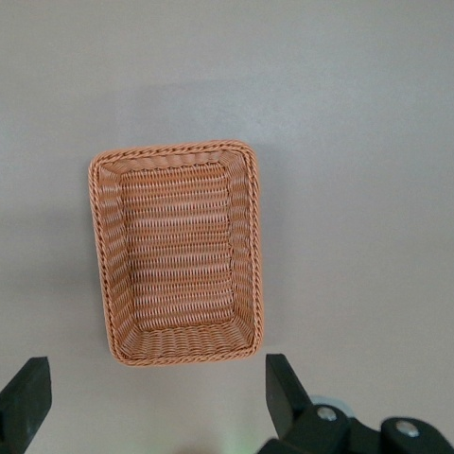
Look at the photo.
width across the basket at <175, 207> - 24.3 cm
